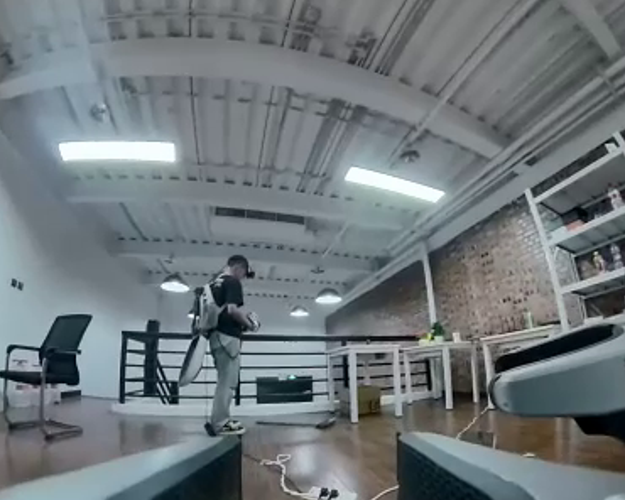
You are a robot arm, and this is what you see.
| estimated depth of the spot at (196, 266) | 5.8m. |
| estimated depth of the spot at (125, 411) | 2.1m. |
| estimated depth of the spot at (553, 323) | 1.9m. |
